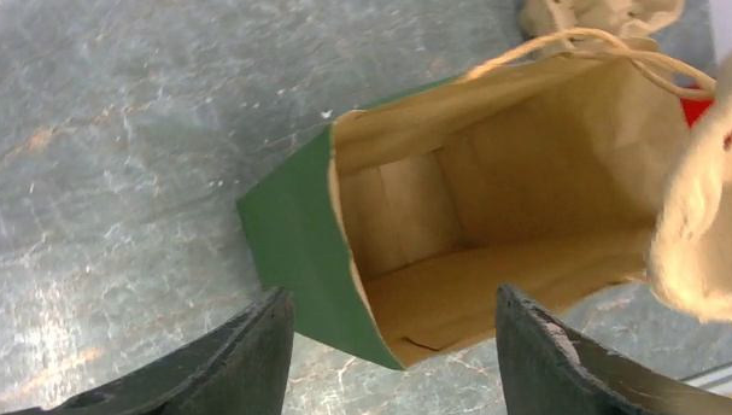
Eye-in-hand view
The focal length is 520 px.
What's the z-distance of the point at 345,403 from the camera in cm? Approximately 47.7 cm.
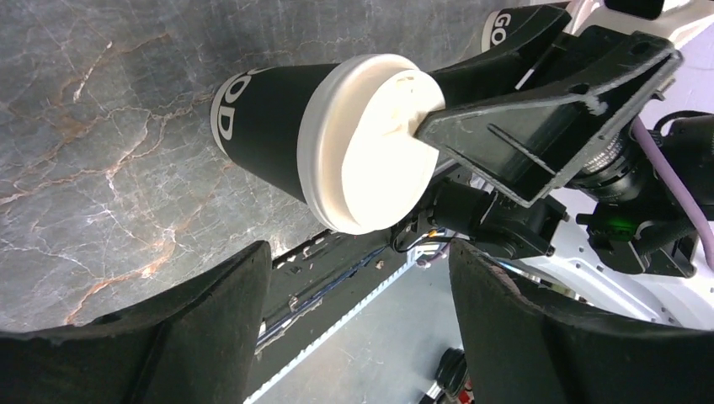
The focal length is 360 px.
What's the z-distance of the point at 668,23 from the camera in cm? Approximately 19.7 cm.
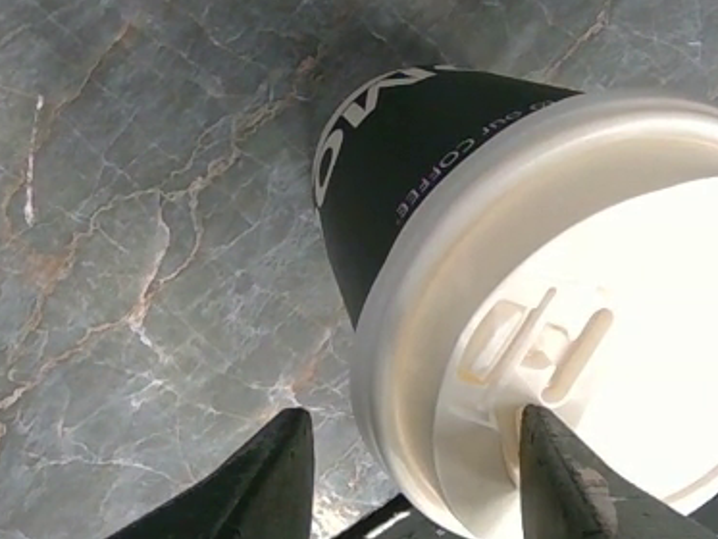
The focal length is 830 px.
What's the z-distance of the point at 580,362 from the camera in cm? Approximately 13.3 cm.
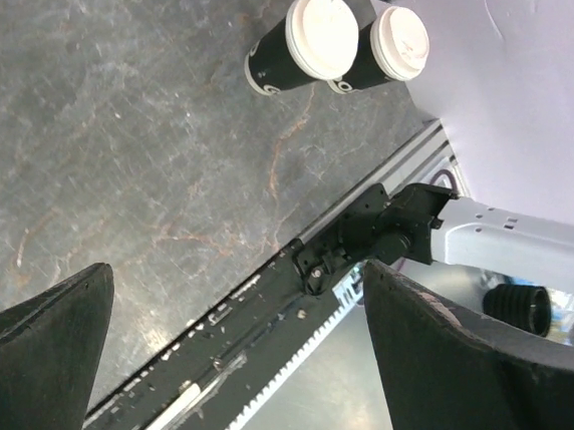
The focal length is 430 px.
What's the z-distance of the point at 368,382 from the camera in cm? Approximately 61.7 cm.
